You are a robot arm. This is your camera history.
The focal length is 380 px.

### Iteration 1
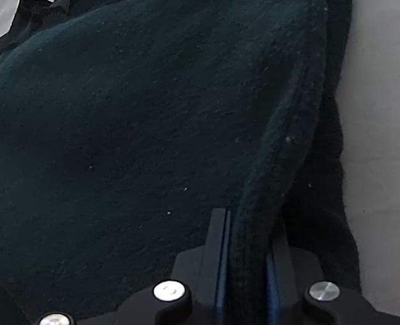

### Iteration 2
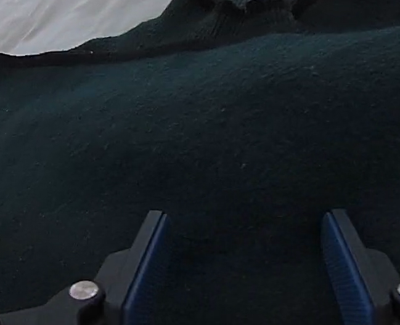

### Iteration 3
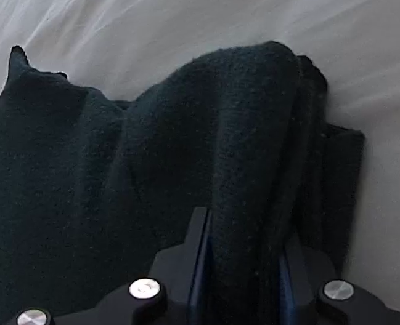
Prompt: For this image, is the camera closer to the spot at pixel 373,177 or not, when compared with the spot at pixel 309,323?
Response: no

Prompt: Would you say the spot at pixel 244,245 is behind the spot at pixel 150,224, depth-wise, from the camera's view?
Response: no

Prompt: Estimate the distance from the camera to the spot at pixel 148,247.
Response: 15.4 centimeters

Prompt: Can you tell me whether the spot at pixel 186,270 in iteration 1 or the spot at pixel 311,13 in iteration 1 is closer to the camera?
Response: the spot at pixel 186,270 in iteration 1

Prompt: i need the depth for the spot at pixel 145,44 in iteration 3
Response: 23.7 centimeters

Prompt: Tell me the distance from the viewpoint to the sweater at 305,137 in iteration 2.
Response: 13.1 centimeters

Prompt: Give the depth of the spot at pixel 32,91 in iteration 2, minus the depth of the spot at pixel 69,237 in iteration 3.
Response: 6.2 centimeters

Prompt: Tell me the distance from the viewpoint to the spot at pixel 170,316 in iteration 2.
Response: 12.6 centimeters

